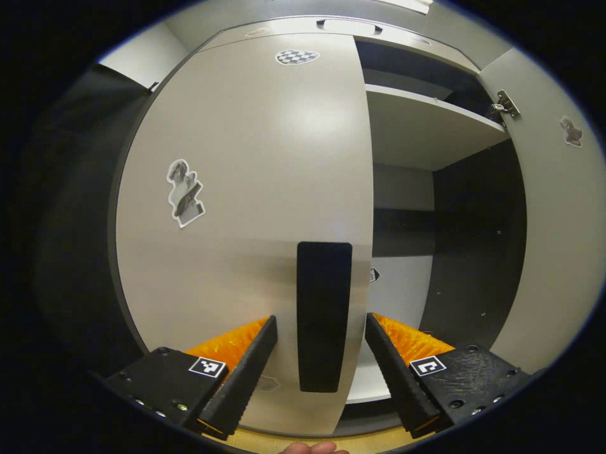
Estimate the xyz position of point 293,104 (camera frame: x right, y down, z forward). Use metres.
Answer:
(-0.011, -0.114, 0.137)

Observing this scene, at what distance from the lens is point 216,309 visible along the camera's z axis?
13.4cm

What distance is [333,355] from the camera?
100 mm

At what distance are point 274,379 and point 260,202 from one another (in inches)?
6.94

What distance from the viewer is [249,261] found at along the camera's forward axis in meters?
0.134

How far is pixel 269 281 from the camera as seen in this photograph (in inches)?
5.27

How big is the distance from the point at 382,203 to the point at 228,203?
0.343 metres

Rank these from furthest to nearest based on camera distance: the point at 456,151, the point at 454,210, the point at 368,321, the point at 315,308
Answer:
1. the point at 454,210
2. the point at 456,151
3. the point at 368,321
4. the point at 315,308

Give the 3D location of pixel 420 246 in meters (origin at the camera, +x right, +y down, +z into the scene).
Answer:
(0.259, 0.050, 0.393)

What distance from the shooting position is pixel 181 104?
0.138 metres

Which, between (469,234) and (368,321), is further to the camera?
(469,234)

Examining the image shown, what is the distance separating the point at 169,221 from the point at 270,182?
0.292 ft

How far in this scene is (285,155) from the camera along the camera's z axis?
0.444ft

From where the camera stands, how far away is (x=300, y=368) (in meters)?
0.102

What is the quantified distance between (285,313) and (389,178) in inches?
14.96

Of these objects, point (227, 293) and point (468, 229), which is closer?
point (227, 293)

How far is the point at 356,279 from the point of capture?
0.425ft

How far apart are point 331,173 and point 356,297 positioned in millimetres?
101

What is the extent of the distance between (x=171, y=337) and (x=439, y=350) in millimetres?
213

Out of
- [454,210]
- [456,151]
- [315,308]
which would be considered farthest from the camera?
[454,210]

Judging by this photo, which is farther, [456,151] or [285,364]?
[456,151]

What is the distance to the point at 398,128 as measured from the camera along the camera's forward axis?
0.738 ft

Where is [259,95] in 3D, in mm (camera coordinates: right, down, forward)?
(-42, -129, 138)
